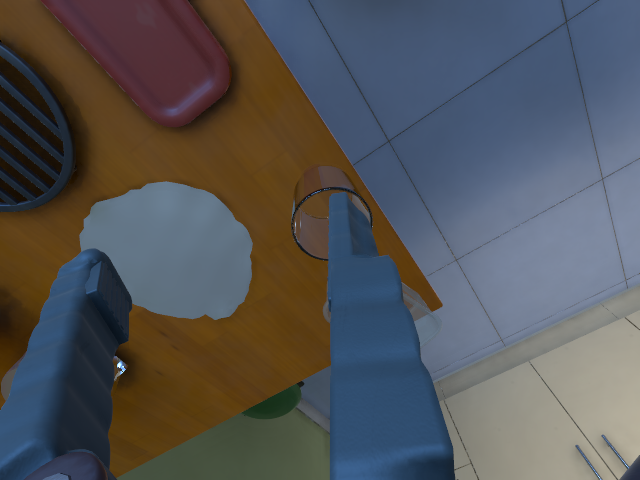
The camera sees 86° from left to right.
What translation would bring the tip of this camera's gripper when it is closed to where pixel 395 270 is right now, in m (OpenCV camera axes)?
(0.016, 0.019, -0.085)

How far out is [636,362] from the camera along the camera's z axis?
133.8 cm

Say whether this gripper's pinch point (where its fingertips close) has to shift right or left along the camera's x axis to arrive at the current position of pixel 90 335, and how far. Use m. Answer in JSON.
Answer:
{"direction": "left", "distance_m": 0.096}

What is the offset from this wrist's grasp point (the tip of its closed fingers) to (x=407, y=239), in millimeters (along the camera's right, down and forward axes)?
(338, 7, 1162)

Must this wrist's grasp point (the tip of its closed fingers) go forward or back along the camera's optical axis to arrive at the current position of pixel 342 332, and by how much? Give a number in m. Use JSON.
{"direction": "back", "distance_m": 0.105}

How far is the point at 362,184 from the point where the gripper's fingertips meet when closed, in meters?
0.230

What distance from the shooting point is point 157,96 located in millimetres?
332

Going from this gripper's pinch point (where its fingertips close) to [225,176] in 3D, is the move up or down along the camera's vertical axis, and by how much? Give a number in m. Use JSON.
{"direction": "up", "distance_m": 0.063}

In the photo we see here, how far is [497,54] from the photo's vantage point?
3.417 ft

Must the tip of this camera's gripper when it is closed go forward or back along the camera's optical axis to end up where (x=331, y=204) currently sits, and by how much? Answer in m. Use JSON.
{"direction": "back", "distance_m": 0.023}

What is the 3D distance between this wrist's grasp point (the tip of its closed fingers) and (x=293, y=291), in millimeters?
306

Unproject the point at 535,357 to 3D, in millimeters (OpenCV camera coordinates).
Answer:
(1018, 555, 1622)

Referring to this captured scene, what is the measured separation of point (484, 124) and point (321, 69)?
57.3 centimetres

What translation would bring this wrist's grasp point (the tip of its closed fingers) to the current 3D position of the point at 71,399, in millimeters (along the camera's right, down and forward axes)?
(-79, 55, -94)

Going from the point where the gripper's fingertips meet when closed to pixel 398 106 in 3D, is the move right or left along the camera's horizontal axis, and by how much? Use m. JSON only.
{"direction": "right", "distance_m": 0.243}

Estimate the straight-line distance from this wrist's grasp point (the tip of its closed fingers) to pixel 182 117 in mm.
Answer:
234

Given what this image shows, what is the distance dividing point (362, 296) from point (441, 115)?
116.9cm

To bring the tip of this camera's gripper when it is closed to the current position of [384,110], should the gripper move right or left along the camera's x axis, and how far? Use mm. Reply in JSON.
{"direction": "right", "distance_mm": 198}

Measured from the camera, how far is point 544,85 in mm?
1100

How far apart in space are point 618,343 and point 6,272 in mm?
1938
